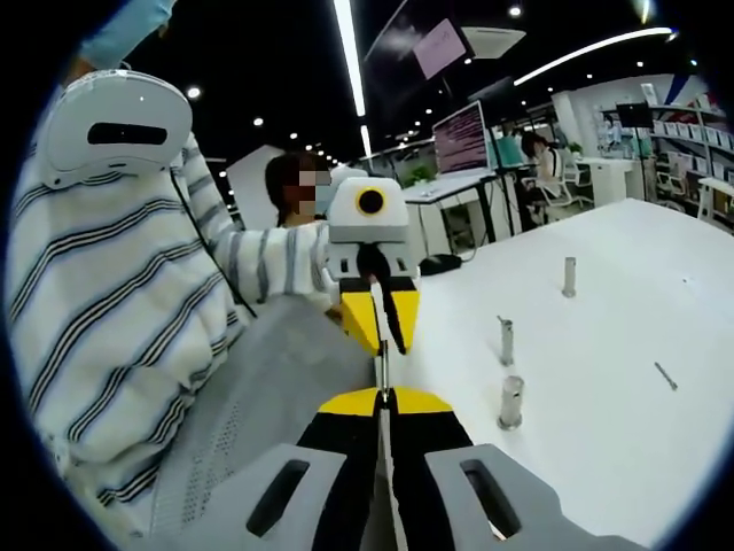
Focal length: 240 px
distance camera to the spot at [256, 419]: 0.182 meters
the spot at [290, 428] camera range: 0.205 meters
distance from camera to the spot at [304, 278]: 0.322 meters
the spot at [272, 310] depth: 0.280 meters
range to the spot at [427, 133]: 4.678 meters
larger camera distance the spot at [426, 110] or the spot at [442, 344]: the spot at [426, 110]
